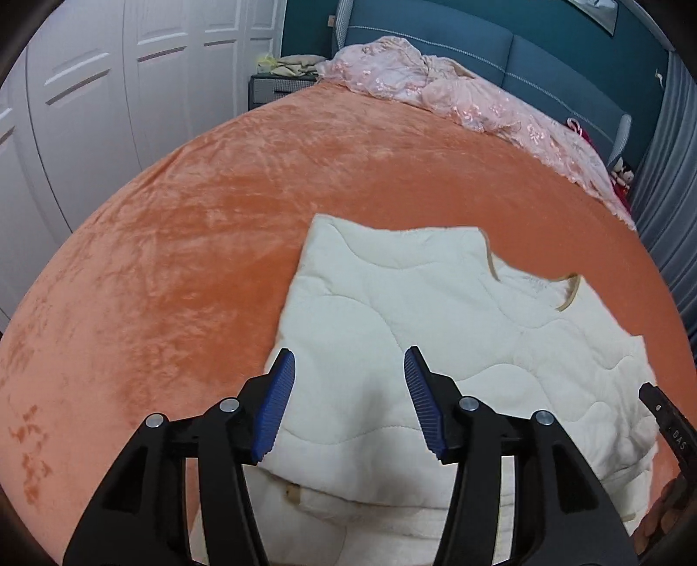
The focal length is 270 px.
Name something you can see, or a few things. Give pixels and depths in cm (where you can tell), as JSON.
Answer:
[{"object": "pink lace cloth", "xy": [435, 87]}, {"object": "orange bed cover", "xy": [196, 243], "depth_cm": 25.1}]

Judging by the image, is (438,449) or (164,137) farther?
(164,137)

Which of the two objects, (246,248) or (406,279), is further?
(246,248)

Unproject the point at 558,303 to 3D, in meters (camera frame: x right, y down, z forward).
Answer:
(0.255, 0.024, 0.252)

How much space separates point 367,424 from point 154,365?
16.8cm

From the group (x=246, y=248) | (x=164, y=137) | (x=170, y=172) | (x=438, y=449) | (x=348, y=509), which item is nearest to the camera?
(x=438, y=449)

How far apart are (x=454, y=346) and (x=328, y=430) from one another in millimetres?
113

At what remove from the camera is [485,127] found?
81.9 cm

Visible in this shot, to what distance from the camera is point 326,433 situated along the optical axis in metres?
0.14

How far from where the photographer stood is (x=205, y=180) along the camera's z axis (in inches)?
12.87

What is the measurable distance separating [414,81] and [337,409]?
1.17 metres

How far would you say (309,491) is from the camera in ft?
0.39

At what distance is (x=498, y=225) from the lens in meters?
0.38

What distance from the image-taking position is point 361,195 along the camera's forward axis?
0.35 metres

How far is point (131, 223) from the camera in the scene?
9.91 inches

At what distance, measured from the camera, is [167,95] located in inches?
28.61

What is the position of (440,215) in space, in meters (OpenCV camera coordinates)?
(0.131, -0.096, 0.359)

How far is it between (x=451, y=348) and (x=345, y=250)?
12.1cm
